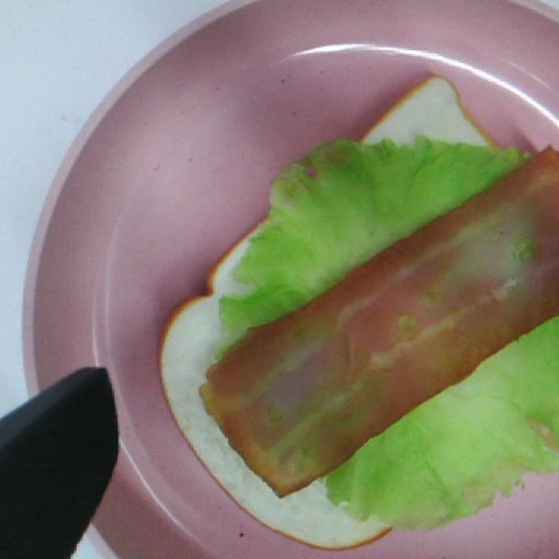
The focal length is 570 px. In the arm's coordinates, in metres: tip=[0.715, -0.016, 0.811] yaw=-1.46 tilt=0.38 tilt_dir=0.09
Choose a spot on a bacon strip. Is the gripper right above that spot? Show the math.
Bacon strip: pixel (323, 377)
Where the gripper would land: (336, 376)
Error right in the picture ≈ -0.004 m
Error up in the picture ≈ -0.001 m
Picture right, in the arm's axes = (cos(yaw), sin(yaw)) = (cos(-1.46), sin(-1.46)) = (0.111, -0.994)
Picture up, in the arm's axes = (-sin(yaw), cos(yaw)) = (0.994, 0.111)
Move = error right × picture right + error up × picture up = -0.004 × (0.111, -0.994) + (-0.001) × (0.994, 0.111) = (-0.001, 0.004) m
Goal = tip + move = (0.715, -0.016) + (-0.001, 0.004) = (0.714, -0.012) m
Distance to move = √((-0.001)² + 0.004²) = 0.004 m
Lined up (within 0.02 m)? 0.004 < 0.02, so yes
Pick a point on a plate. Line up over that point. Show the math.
Plate: pixel (162, 183)
Where the gripper would land: (336, 376)
Error right in the picture ≈ -0.057 m
Error up in the picture ≈ 0.055 m
Picture right, in the arm's axes = (cos(yaw), sin(yaw)) = (cos(-1.46), sin(-1.46)) = (0.111, -0.994)
Picture up, in the arm's axes = (-sin(yaw), cos(yaw)) = (0.994, 0.111)
Move = error right × picture right + error up × picture up = -0.057 × (0.111, -0.994) + 0.055 × (0.994, 0.111) = (0.048, 0.063) m
Goal = tip + move = (0.715, -0.016) + (0.048, 0.063) = (0.763, 0.047) m
Distance to move = √(0.048² + 0.063²) = 0.079 m
Lined up before the move (within 0.02 m)? 0.079 ≥ 0.02, so no
